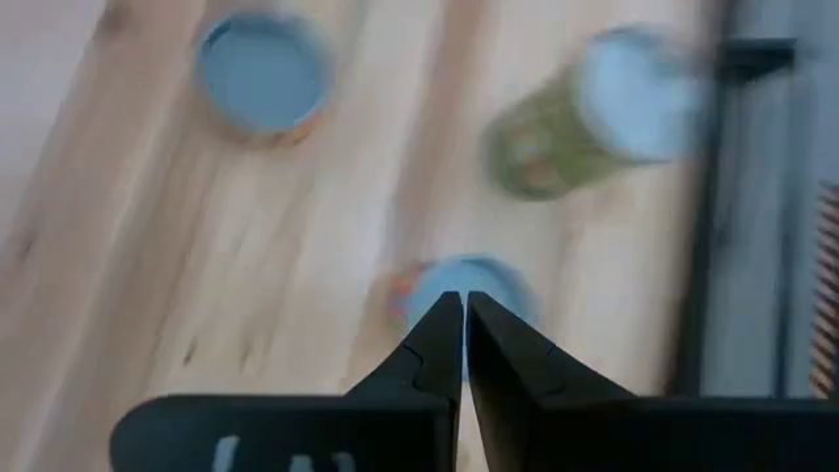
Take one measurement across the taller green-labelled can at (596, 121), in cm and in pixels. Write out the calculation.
Real size: about 5.7 cm
Edges: (577, 61), (612, 172)
Apparent size = sqrt((612 - 577)^2 + (172 - 61)^2) = 116 px
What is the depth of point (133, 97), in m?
0.221
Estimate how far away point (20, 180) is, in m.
0.202
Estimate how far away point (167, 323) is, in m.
0.214
